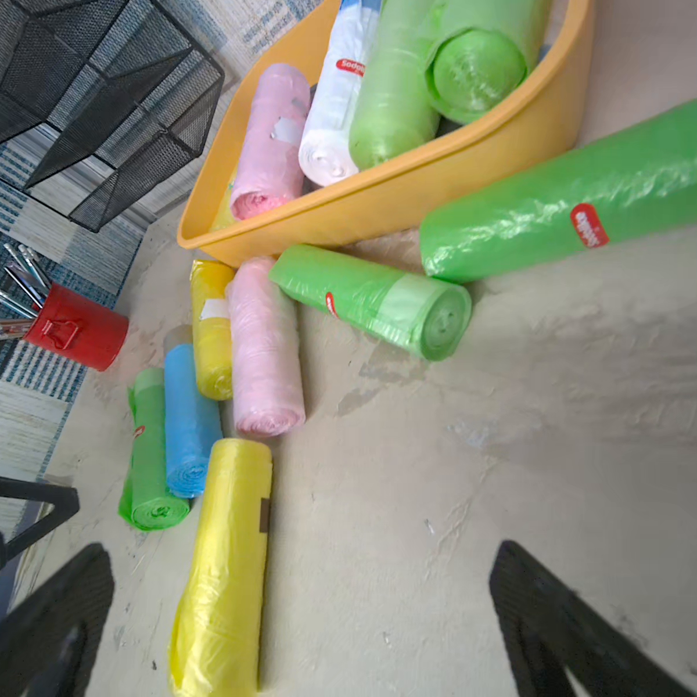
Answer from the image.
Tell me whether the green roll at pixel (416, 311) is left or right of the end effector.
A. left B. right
B
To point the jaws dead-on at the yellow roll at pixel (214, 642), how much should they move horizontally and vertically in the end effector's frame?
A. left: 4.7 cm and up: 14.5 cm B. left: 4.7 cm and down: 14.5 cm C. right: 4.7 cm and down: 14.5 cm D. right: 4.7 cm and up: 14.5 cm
B
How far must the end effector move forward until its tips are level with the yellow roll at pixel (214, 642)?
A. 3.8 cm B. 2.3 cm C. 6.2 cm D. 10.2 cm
C
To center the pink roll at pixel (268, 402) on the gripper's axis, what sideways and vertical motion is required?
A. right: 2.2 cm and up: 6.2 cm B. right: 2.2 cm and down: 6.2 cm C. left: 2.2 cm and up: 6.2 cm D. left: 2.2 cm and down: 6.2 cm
D
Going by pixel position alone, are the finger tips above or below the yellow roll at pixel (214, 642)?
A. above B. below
A
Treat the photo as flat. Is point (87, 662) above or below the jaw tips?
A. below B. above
A
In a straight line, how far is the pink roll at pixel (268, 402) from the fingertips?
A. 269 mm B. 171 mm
B
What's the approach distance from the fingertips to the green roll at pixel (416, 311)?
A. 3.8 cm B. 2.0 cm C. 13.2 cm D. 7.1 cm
C
